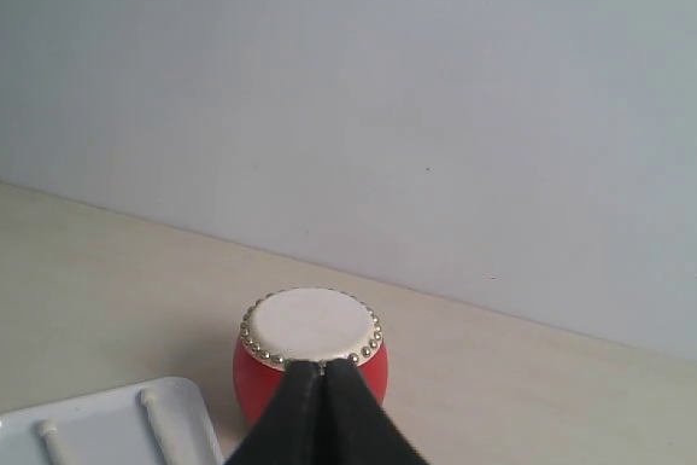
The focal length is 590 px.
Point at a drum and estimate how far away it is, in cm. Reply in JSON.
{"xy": [320, 325], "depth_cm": 51.5}
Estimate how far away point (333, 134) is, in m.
0.733
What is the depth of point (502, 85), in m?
0.622
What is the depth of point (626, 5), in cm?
54.6
